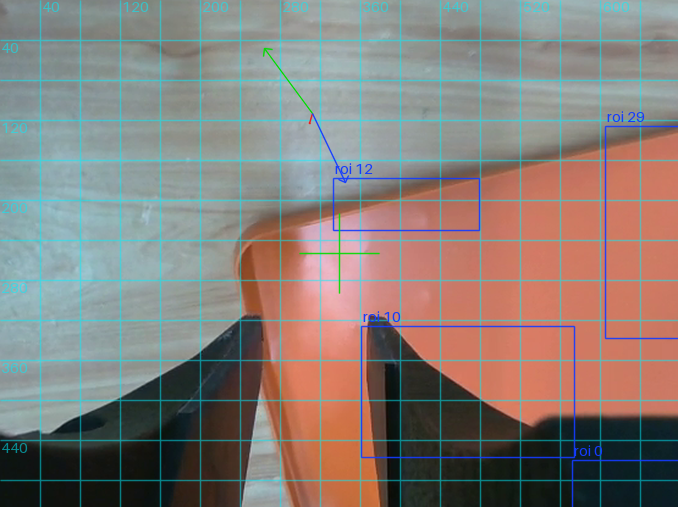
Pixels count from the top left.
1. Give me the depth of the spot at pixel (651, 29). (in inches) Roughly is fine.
9 inches
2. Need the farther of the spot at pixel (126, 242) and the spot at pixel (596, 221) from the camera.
the spot at pixel (596, 221)
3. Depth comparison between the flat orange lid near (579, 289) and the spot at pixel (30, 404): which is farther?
the flat orange lid near (579, 289)
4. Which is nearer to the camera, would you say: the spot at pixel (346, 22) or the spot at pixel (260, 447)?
the spot at pixel (346, 22)
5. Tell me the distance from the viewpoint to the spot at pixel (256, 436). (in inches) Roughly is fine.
9 inches
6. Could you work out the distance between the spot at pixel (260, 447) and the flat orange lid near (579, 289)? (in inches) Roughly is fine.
7 inches
